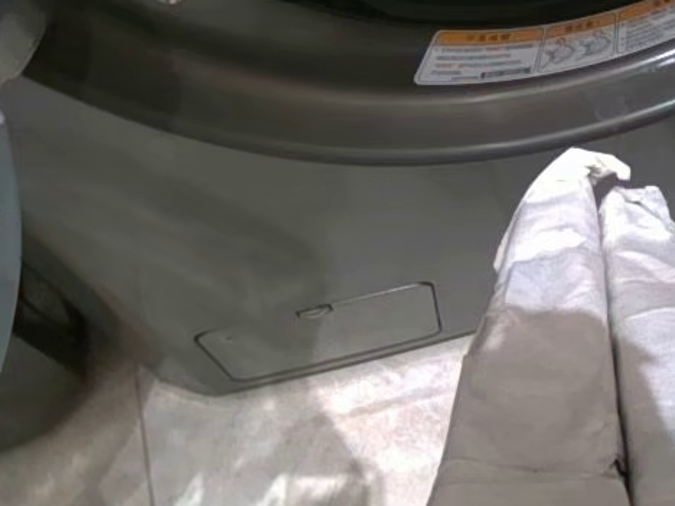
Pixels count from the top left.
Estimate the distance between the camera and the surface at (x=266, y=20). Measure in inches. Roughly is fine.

18

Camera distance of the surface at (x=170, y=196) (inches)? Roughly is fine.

20

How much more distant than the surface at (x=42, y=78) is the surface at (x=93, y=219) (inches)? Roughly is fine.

4

